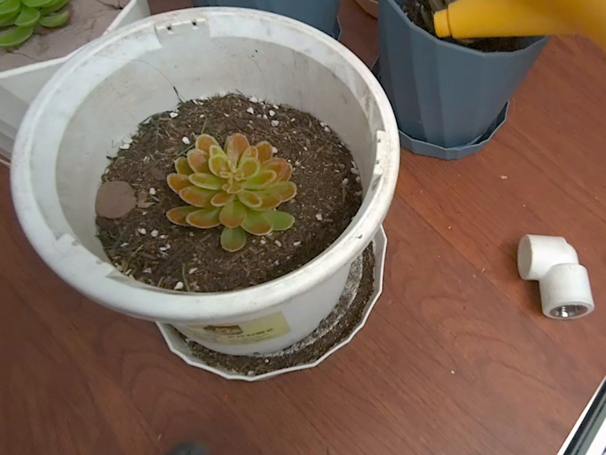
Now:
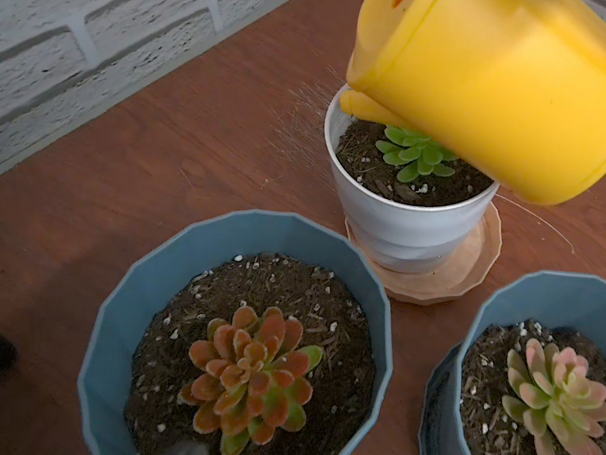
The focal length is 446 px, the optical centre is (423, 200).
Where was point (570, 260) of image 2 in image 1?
hidden
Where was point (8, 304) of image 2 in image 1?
out of view
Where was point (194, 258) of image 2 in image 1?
out of view
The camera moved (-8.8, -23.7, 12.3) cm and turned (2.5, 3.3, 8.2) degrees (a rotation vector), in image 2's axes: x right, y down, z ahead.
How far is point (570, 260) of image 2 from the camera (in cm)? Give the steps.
Same point in image 1: hidden, so can't triangulate
Estimated depth ≈ 42.3 cm
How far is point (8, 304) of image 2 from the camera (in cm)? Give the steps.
Same point in image 1: out of view, so can't triangulate
Estimated depth ≈ 33.1 cm
